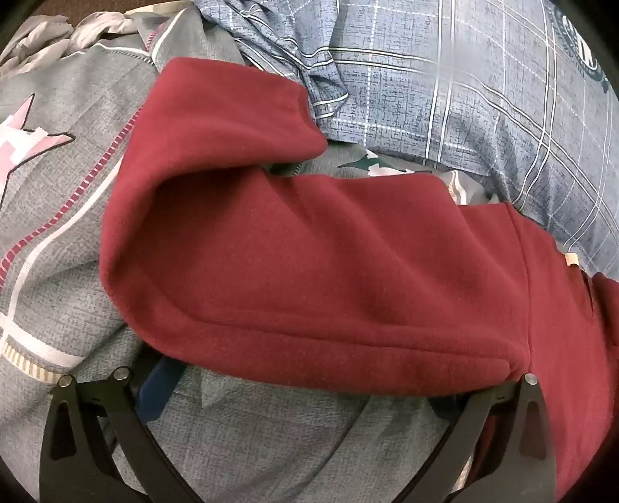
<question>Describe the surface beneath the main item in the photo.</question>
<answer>Rumpled grey patterned fabric</answer>
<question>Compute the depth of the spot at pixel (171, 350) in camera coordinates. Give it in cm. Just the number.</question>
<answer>6.6</answer>
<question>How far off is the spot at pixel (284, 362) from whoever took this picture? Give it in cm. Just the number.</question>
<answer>6.7</answer>
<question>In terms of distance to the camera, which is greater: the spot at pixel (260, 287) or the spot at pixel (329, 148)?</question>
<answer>spot at pixel (329, 148)</answer>
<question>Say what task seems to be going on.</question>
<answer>Folding or handling clothing</answer>
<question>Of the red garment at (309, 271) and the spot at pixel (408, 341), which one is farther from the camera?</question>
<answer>red garment at (309, 271)</answer>
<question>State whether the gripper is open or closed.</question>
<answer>Open</answer>
